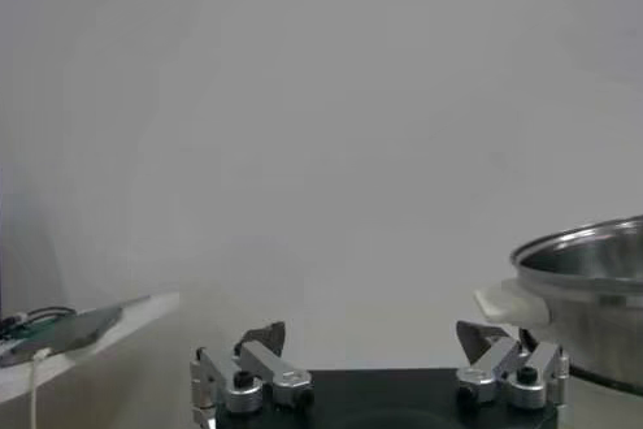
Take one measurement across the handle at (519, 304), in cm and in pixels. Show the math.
Physical span ≈ 4.2 cm
Opposite edges: (485, 317), (538, 298)
Span in pixels = sqrt((538 - 485)^2 + (317 - 298)^2) = 56 px
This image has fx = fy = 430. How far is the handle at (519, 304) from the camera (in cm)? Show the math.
Depth = focal length * physical span / span in pixels = 430 * 4.2 / 56 = 32.2 cm
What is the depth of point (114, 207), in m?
0.735
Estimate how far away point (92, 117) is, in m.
0.727
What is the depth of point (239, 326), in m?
0.728
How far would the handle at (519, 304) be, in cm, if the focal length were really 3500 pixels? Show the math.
Depth = focal length * physical span / span in pixels = 3500 * 4.2 / 56 = 262.5 cm
